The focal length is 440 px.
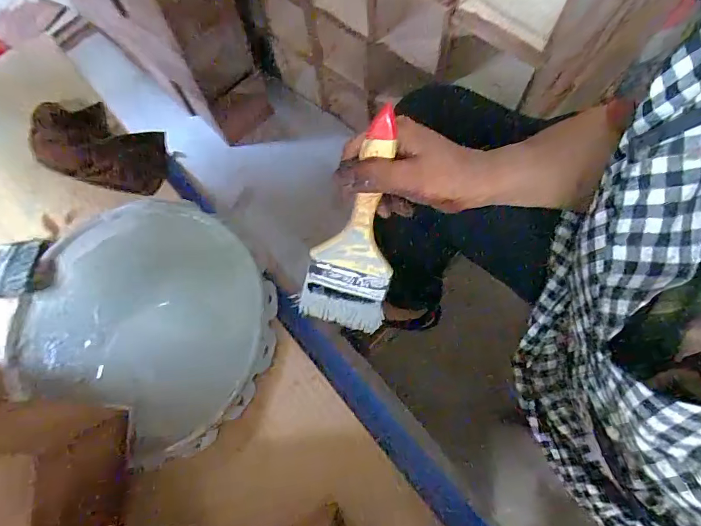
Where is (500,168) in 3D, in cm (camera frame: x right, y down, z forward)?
(11.5, -7.3, 33.6)

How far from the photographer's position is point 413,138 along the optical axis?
1.046ft

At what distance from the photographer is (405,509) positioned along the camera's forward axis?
1.455 feet

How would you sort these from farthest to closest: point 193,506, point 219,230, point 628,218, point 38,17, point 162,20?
point 38,17
point 162,20
point 219,230
point 193,506
point 628,218

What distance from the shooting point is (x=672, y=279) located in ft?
0.76

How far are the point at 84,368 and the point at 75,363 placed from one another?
1.3 centimetres

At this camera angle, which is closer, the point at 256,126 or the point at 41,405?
the point at 41,405

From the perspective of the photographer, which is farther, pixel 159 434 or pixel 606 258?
pixel 159 434

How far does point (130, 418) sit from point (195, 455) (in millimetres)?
76

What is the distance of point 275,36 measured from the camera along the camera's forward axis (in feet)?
2.59

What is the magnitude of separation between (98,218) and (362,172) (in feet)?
1.29

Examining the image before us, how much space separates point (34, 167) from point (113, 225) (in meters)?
0.14

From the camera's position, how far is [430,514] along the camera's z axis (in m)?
0.44

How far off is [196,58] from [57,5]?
76.4cm

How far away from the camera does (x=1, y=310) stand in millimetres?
506

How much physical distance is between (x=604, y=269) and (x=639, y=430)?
0.09m

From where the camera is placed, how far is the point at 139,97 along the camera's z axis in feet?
3.09

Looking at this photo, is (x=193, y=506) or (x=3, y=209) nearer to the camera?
(x=193, y=506)

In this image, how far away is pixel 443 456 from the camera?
47.2 cm

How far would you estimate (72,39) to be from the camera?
986mm

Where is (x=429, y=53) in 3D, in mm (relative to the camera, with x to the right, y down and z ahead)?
(116, -308, 642)

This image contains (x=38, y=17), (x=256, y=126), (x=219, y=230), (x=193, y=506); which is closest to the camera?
(x=193, y=506)

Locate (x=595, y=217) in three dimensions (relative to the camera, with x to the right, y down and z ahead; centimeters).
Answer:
(16.1, -3.0, 28.8)
